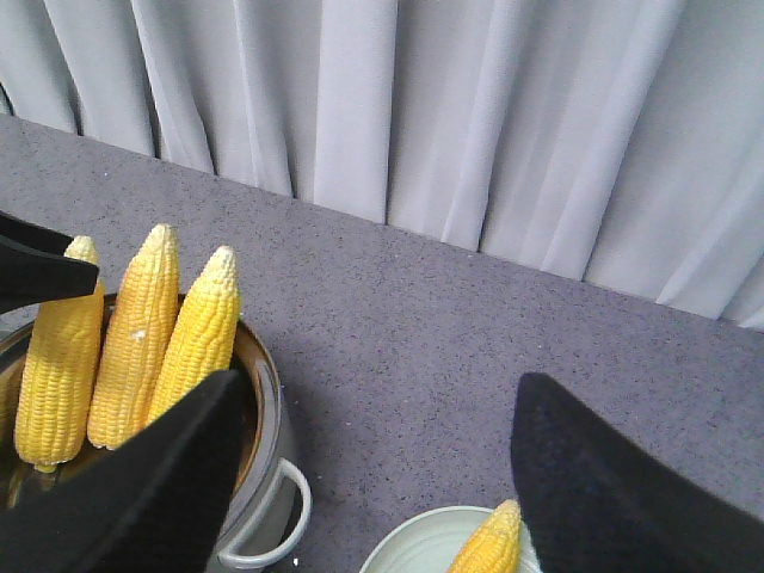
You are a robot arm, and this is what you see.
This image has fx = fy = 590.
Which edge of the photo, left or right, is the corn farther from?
right
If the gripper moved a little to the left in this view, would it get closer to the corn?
yes
